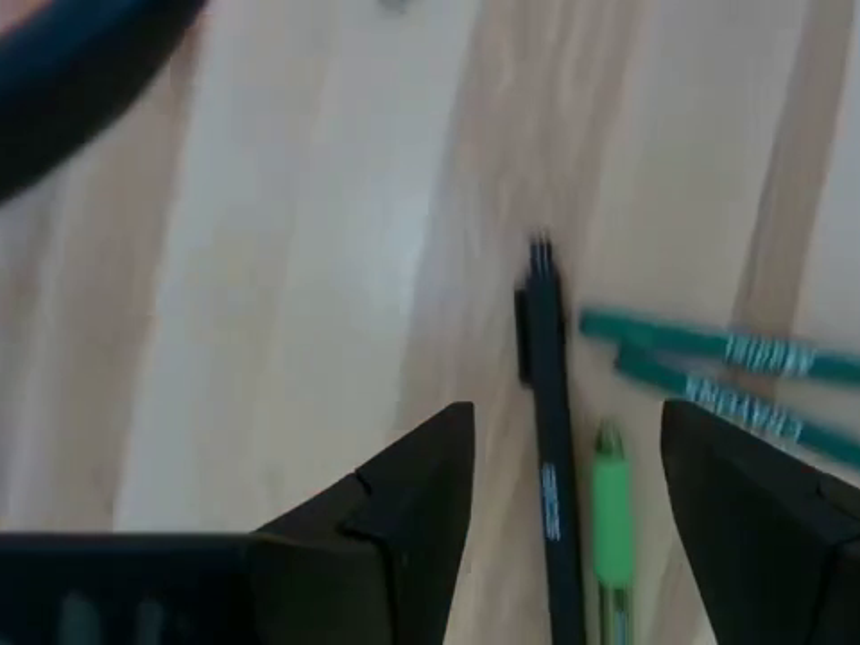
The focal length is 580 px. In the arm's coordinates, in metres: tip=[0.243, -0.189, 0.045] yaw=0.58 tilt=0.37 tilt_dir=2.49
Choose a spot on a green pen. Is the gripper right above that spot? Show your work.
Green pen: pixel (767, 355)
Where the gripper would land: (580, 393)
Gap right in the picture ≈ 0.049 m
Gap up in the picture ≈ 0.011 m
Picture right, in the arm's axes = (cos(yaw), sin(yaw)) = (cos(0.58), sin(0.58)) = (0.836, 0.548)
Picture up, in the arm's axes = (-sin(yaw), cos(yaw)) = (-0.548, 0.836)
Move = gap right × picture right + gap up × picture up = 0.049 × (0.836, 0.548) + 0.011 × (-0.548, 0.836) = (0.035, 0.036) m
Goal = tip + move = (0.243, -0.189) + (0.035, 0.036) = (0.278, -0.153) m
Length of the move = √(0.035² + 0.036²) = 0.050 m
Lined up (within 0.02 m)? 0.050 ≥ 0.02, so no
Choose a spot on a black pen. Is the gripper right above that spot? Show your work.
Black pen: pixel (540, 316)
Where the gripper would land: (580, 393)
Gap right in the picture ≈ -0.010 m
Gap up in the picture ≈ 0.022 m
Picture right, in the arm's axes = (cos(yaw), sin(yaw)) = (cos(0.58), sin(0.58)) = (0.836, 0.548)
Picture up, in the arm's axes = (-sin(yaw), cos(yaw)) = (-0.548, 0.836)
Move = gap right × picture right + gap up × picture up = -0.010 × (0.836, 0.548) + 0.022 × (-0.548, 0.836) = (-0.020, 0.013) m
Goal = tip + move = (0.243, -0.189) + (-0.020, 0.013) = (0.223, -0.176) m
Length of the move = √((-0.020)² + 0.013²) = 0.024 m
Lined up (within 0.02 m)? 0.024 ≥ 0.02, so no
